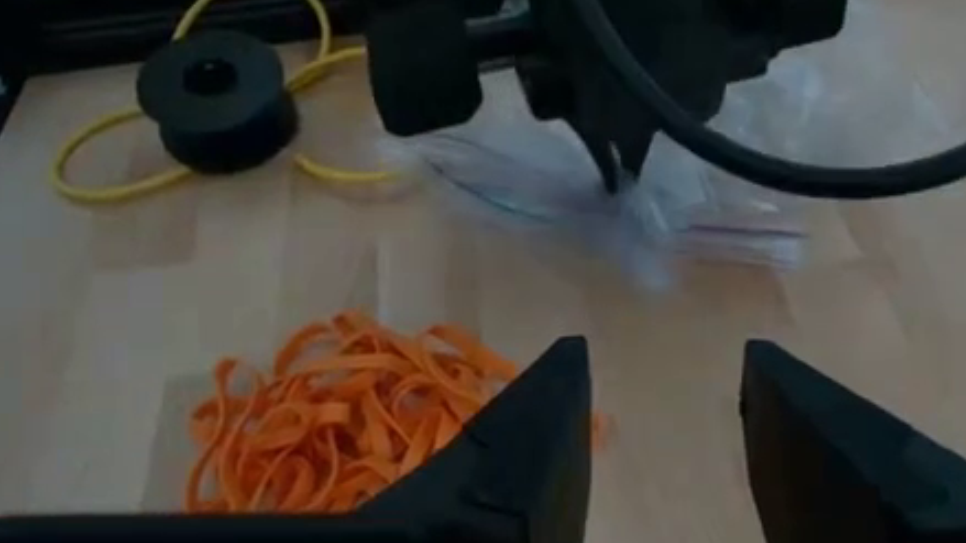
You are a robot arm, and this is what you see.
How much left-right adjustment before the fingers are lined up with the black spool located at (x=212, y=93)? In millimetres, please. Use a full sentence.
The horizontal offset in the image from the tool tip to the black spool located at (x=212, y=93) is 196 mm to the left.
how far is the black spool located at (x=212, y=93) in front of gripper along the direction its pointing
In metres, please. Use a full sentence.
The fingertips would come level with the black spool located at (x=212, y=93) after a forward move of 0.257 m.
